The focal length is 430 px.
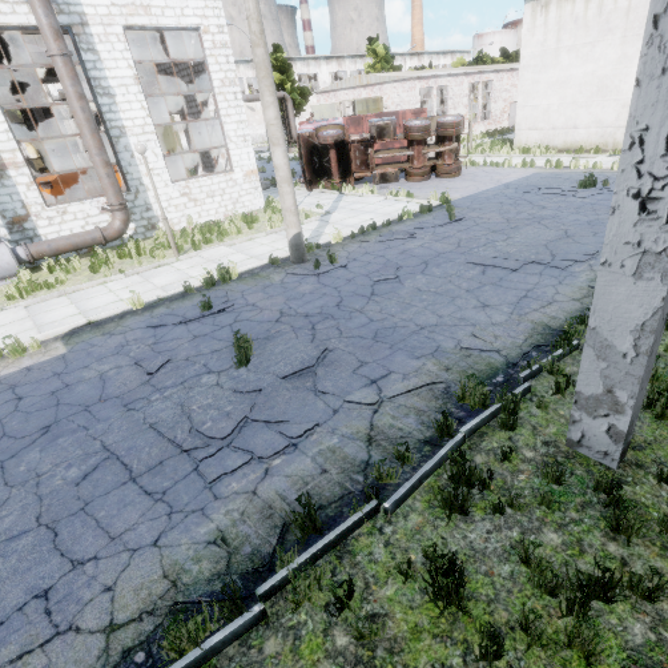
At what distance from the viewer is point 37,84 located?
2960 centimetres

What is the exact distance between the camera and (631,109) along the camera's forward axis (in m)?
3.37

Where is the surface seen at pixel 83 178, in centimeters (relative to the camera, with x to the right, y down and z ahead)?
(-1040, -641, 1914)

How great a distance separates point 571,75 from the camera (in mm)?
23845

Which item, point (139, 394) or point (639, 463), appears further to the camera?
point (139, 394)

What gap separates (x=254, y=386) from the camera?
7.16 meters

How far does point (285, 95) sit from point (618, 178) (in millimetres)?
45277

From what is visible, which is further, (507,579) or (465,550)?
(465,550)

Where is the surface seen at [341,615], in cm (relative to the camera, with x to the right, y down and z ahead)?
(7, 252, 366)

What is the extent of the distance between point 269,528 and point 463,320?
5.55 m

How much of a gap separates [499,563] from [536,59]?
29666 mm

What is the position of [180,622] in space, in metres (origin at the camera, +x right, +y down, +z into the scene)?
(-1.33, 2.51, 3.65)

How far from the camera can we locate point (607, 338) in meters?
4.14

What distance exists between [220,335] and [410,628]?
6.90m

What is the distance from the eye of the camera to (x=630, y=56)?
2147 cm

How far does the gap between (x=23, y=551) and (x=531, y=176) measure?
73.7ft

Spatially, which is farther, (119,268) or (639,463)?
(119,268)

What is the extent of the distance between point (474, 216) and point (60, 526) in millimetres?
14472

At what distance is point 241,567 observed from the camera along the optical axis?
4240 mm

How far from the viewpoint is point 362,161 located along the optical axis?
2269 centimetres

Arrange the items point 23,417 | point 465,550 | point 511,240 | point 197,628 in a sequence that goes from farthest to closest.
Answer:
point 511,240, point 23,417, point 465,550, point 197,628

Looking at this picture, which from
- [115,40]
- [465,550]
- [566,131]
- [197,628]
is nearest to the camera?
[197,628]

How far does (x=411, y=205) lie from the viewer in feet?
58.4
